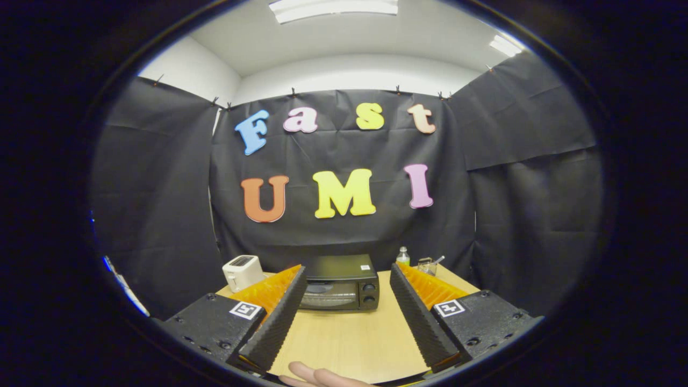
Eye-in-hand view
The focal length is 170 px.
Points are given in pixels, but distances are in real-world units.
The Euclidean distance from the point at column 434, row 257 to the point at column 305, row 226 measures 84cm.
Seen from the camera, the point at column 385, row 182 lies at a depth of 101cm.
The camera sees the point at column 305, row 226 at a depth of 94cm.
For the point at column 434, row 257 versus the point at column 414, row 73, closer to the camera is the point at column 434, row 257.
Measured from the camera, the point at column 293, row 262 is 90cm away.
